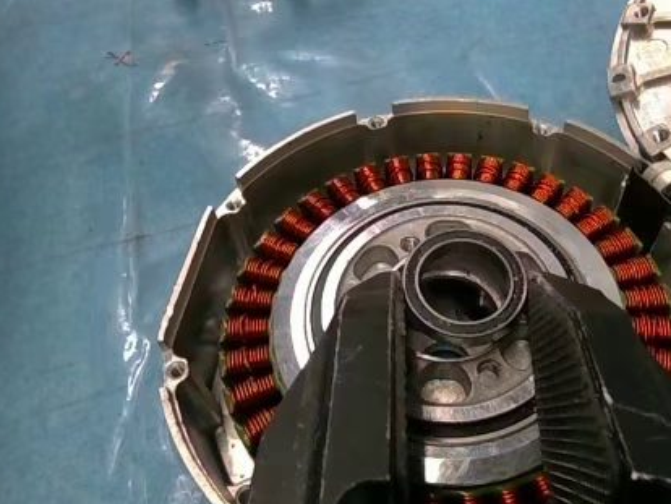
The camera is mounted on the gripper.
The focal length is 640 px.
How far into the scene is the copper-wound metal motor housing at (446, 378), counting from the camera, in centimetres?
I'd say 9.7 centimetres.

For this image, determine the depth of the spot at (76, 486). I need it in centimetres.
Its depth is about 13.2 centimetres.

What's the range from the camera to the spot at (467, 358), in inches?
The camera is 3.8 inches from the spot at (467, 358).

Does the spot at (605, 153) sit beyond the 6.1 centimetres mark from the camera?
Yes.

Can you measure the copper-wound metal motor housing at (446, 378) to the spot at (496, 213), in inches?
Estimated: 1.3 inches.

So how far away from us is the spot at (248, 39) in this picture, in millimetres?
Approximately 218 millimetres.

